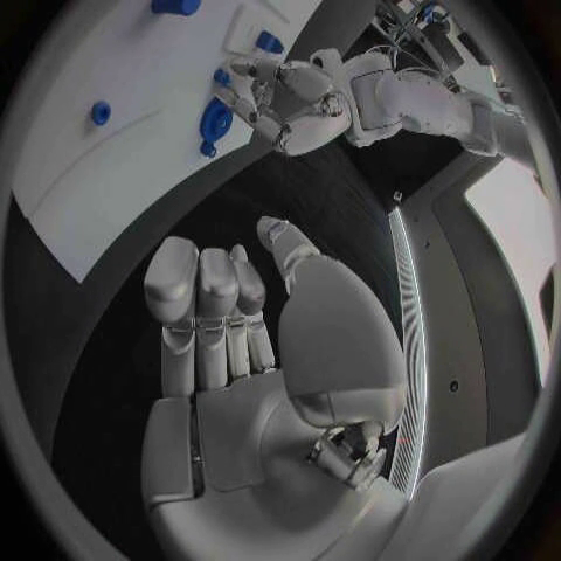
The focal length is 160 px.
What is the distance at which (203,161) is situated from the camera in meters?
0.233

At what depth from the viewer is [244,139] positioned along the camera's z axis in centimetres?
30.9

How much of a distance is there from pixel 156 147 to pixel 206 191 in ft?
0.711

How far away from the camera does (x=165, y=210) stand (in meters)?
0.234

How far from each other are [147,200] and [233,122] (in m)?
0.181

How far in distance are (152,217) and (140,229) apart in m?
0.027

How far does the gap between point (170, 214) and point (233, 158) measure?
8.07 inches

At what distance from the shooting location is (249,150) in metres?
0.404

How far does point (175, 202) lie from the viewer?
0.829 feet

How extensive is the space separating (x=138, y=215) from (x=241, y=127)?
0.238 m

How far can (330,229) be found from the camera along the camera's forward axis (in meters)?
1.152

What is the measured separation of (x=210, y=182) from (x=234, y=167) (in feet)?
0.320

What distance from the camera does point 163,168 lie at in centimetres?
15.6

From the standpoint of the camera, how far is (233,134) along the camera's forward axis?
0.255 m

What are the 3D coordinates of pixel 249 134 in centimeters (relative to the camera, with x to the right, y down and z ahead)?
(-6.3, -27.7, 31.2)

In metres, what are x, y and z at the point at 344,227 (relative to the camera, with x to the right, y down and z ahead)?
(0.605, -0.376, 1.293)

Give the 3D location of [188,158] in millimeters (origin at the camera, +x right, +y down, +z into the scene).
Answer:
(-133, -149, 191)

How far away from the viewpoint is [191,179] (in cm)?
25.7
